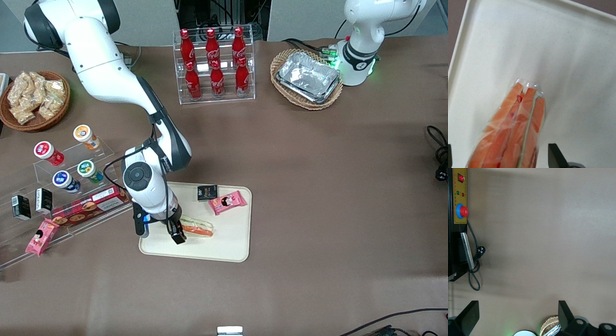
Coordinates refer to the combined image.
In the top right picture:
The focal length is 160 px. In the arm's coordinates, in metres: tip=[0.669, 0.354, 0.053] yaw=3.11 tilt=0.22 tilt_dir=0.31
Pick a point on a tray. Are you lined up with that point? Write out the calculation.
Tray: at (586, 71)
Going straight down, the gripper lands at: (501, 145)
Offset right in the image: about 0.083 m
Offset up in the image: about 0.064 m
Image right, in the arm's axes = (cos(yaw), sin(yaw)) = (cos(3.11), sin(3.11)) = (-1.000, 0.032)
Image up, in the arm's axes = (-sin(yaw), cos(yaw)) = (-0.032, -1.000)
Move = offset right * image right + offset up * image up = 0.083 * (-1.000, 0.032) + 0.064 * (-0.032, -1.000) = (-0.085, -0.061) m
Target = tip + move = (0.669, 0.354) + (-0.085, -0.061) = (0.584, 0.293) m
Distance to move = sqrt((-0.085)^2 + (-0.061)^2) = 0.105 m
Lined up (within 0.02 m)? 0.105 >= 0.02, so no
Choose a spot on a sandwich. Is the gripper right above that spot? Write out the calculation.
Sandwich: at (512, 146)
Going straight down, the gripper lands at: (501, 145)
Offset right in the image: about 0.016 m
Offset up in the image: about 0.014 m
Image right, in the arm's axes = (cos(yaw), sin(yaw)) = (cos(3.11), sin(3.11)) = (-1.000, 0.032)
Image up, in the arm's axes = (-sin(yaw), cos(yaw)) = (-0.032, -1.000)
Move = offset right * image right + offset up * image up = 0.016 * (-1.000, 0.032) + 0.014 * (-0.032, -1.000) = (-0.016, -0.013) m
Target = tip + move = (0.669, 0.354) + (-0.016, -0.013) = (0.653, 0.341) m
Distance to move = sqrt((-0.016)^2 + (-0.013)^2) = 0.021 m
Lined up (within 0.02 m)? 0.021 >= 0.02, so no
